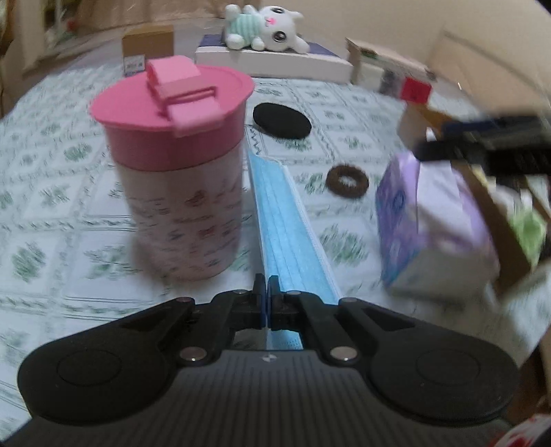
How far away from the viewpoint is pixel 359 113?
0.434 metres

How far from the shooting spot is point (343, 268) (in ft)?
0.693

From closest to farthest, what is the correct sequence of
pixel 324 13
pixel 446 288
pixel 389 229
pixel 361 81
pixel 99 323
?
pixel 99 323, pixel 446 288, pixel 389 229, pixel 361 81, pixel 324 13

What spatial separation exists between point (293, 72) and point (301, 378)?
57.6 cm

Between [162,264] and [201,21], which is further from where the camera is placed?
[201,21]

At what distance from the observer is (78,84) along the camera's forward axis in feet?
1.420

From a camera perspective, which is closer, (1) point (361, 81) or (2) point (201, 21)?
(1) point (361, 81)

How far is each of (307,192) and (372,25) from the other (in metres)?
1.525

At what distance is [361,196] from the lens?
27.6cm

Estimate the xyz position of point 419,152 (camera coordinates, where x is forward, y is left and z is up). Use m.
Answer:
(0.153, -0.106, 0.046)

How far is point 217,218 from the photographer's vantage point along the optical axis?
155 millimetres

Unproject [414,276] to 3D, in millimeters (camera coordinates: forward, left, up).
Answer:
(176, -115, -46)

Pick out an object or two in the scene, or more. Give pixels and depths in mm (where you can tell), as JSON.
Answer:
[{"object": "blue face mask", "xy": [285, 220]}, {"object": "pink lidded cup", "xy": [179, 165], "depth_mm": 114}, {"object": "cardboard box", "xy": [492, 206]}]

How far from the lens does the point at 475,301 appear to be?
195mm

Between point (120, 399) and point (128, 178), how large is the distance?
11.2 cm

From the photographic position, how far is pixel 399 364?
1.91 inches

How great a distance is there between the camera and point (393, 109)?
48.7 cm

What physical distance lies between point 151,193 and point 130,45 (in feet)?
1.755
